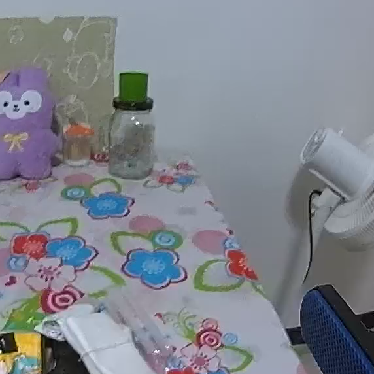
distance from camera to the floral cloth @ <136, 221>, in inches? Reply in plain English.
The z-distance from the camera to the floral cloth @ <136, 221> is 23.2 in.
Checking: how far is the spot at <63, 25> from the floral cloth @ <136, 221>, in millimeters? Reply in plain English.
Measured point to point, the spot at <63, 25> and the floral cloth @ <136, 221> are 420 mm apart.
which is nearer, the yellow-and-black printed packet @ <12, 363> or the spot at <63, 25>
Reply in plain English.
From the camera's viewpoint, the closer of the yellow-and-black printed packet @ <12, 363> and the spot at <63, 25> is the yellow-and-black printed packet @ <12, 363>.
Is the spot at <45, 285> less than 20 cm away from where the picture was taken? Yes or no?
no
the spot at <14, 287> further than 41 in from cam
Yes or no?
no
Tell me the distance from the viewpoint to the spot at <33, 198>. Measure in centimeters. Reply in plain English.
Looking through the camera, the spot at <33, 198> is about 62.0 cm away.
